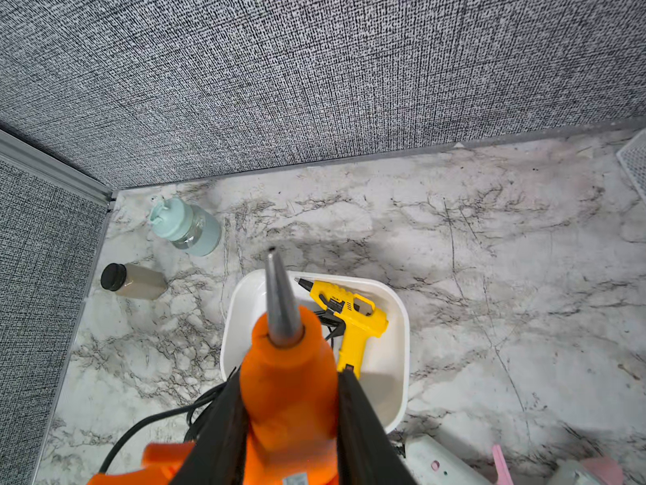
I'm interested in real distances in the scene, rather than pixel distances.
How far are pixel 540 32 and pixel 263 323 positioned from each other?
16.10 inches

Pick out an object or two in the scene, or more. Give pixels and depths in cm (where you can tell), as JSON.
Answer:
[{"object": "white storage box", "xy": [402, 335]}, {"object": "orange hot melt glue gun", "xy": [285, 369], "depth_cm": 7.3}]

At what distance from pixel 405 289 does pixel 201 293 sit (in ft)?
1.152

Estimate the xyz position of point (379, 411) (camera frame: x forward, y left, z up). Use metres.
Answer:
(0.346, -0.066, -0.191)

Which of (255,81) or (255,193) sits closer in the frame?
(255,81)

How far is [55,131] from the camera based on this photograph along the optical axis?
45.4 cm

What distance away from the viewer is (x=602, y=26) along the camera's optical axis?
309 millimetres

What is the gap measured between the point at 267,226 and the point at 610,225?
47.1cm

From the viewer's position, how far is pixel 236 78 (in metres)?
0.364

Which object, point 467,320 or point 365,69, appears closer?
point 365,69

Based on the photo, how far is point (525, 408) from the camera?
0.343 meters

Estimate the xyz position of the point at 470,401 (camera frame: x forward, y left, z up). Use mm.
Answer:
(355, -174, -178)

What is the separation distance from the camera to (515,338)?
1.198ft

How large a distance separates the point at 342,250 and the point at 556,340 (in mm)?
275

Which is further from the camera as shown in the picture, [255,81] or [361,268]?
[361,268]

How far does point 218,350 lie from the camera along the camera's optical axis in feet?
1.450

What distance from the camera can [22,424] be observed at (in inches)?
18.80

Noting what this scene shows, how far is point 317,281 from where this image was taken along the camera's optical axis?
0.384 m
